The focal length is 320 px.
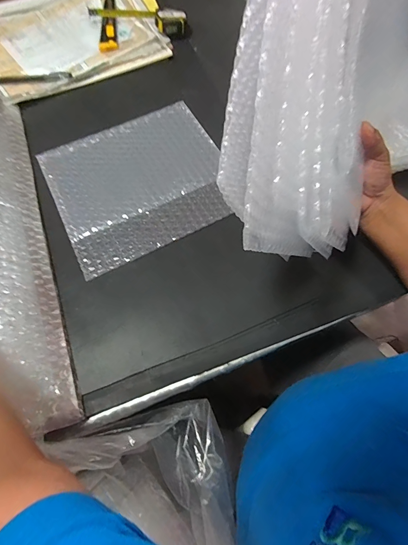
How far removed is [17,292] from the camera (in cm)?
38.0

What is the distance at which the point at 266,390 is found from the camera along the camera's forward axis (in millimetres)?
620

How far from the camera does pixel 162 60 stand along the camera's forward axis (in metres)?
0.585

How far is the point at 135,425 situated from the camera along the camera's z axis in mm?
376

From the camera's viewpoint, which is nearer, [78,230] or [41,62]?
[78,230]

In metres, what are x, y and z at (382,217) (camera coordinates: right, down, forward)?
(0.213, -0.066, 0.381)

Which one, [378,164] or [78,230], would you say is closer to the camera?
[378,164]

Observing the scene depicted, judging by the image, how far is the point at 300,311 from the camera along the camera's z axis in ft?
1.282

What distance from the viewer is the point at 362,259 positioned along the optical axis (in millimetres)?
416

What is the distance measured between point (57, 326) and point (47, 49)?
533mm

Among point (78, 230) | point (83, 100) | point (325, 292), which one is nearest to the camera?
point (325, 292)

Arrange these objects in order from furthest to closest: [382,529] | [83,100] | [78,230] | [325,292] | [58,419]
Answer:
1. [83,100]
2. [78,230]
3. [325,292]
4. [58,419]
5. [382,529]

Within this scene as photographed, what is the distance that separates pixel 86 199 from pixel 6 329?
0.657 feet

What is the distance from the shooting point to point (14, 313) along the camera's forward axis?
36.6 centimetres

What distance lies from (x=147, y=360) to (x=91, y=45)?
1.908 feet

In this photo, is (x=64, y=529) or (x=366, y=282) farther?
(x=366, y=282)

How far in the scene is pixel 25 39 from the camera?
1.956 ft

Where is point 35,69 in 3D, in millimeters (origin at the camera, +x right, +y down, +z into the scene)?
(-300, -362, 563)

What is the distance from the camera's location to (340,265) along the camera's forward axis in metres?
0.414

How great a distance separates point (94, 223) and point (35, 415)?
23.9cm

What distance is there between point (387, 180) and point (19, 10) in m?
0.753

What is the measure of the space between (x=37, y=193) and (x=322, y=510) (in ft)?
1.602

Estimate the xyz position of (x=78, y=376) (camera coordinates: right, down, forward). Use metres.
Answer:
(-0.139, 0.115, 0.362)
